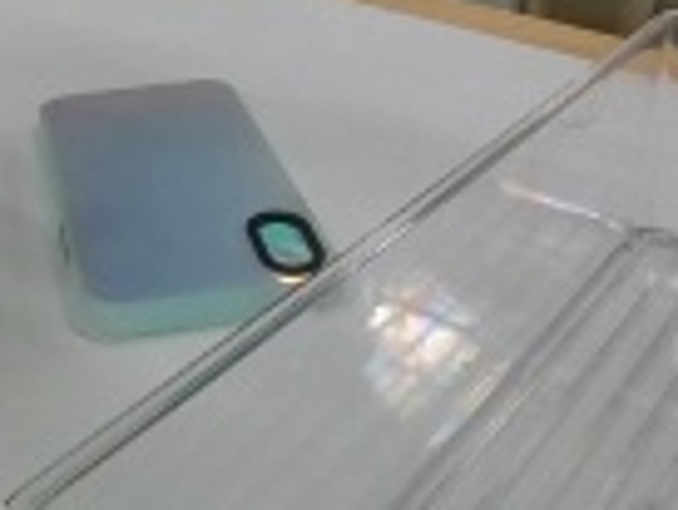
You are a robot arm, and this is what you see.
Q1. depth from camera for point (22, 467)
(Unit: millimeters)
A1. 243 millimeters

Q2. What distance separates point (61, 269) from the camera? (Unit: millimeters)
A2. 313 millimeters

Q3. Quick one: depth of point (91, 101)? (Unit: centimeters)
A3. 39.6 centimeters

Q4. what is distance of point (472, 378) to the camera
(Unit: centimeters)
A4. 25.9 centimeters

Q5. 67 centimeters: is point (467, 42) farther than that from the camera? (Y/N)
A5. N

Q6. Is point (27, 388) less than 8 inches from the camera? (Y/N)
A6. N

